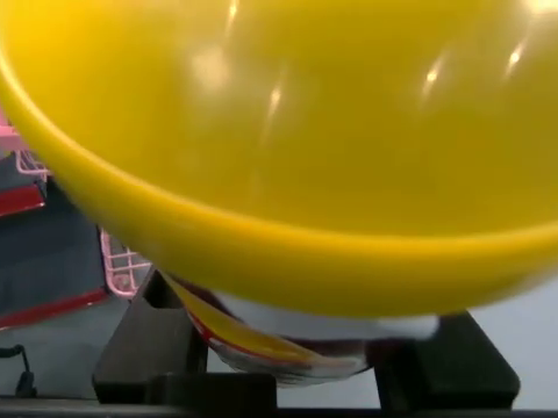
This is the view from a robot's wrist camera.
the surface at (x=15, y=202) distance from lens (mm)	619
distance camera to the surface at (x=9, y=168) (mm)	622
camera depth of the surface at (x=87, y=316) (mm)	981
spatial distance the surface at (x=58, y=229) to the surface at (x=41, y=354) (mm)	324
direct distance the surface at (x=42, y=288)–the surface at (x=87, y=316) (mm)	139
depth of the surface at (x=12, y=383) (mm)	890
